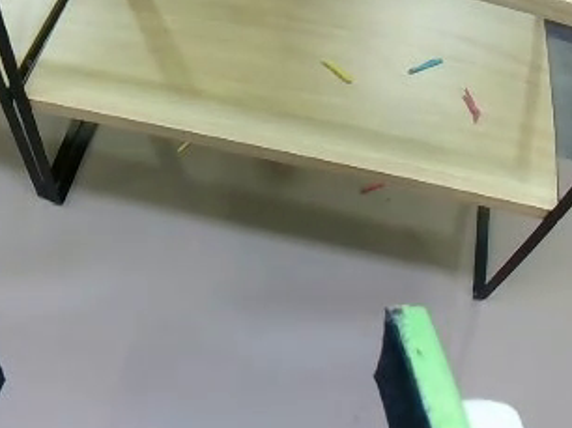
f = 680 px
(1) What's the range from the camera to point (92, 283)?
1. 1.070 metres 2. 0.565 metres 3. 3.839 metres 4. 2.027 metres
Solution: 2. 0.565 metres
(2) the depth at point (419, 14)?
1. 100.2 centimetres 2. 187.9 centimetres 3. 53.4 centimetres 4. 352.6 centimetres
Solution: 3. 53.4 centimetres
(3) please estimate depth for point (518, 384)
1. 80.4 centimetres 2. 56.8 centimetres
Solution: 2. 56.8 centimetres
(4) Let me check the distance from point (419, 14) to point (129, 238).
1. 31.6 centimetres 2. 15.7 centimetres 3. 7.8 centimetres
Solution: 1. 31.6 centimetres
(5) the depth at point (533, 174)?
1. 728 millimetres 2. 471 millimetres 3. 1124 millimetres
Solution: 2. 471 millimetres
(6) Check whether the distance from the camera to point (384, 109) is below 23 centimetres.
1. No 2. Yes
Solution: 1. No
